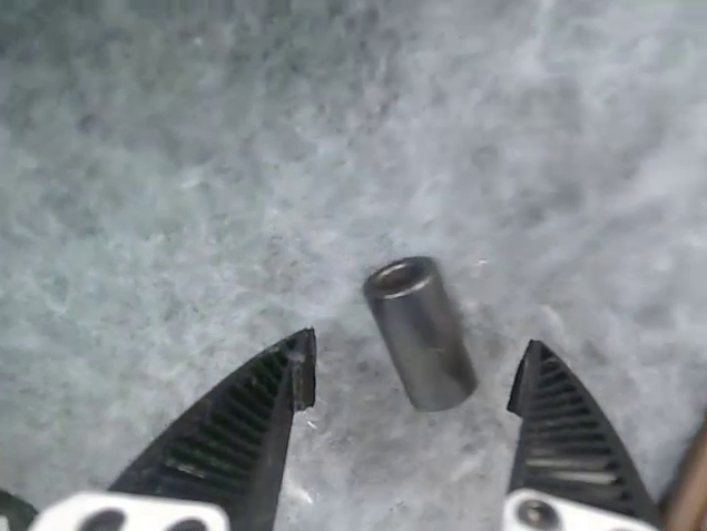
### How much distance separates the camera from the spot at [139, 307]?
About 0.146 meters.

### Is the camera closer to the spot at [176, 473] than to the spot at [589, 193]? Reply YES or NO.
YES.

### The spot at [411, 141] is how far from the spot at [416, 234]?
About 0.026 meters.

